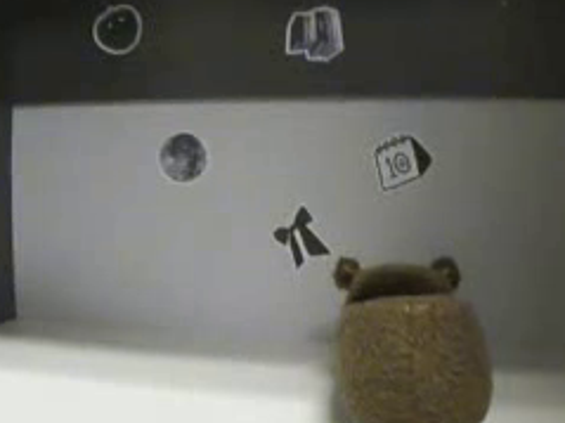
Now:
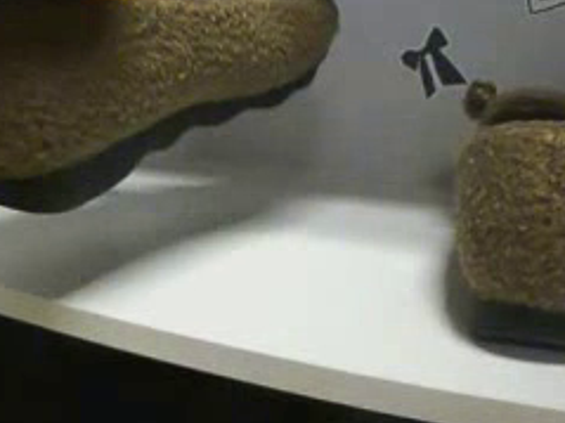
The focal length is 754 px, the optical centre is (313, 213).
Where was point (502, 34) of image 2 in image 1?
[358, 211]
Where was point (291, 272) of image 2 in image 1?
[197, 419]
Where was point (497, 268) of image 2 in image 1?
[374, 408]
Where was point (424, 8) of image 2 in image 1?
[291, 189]
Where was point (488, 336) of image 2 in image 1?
out of view
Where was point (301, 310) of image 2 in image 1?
out of view
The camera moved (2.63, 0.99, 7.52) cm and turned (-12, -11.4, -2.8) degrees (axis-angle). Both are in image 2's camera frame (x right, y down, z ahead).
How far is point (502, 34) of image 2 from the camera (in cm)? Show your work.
Match in image 1: (358, 211)
Lens distortion: too large to triangulate
Depth ~ 46.0 cm
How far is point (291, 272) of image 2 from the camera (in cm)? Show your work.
Match in image 1: (197, 419)
Lens distortion: too large to triangulate
Depth ~ 33.4 cm
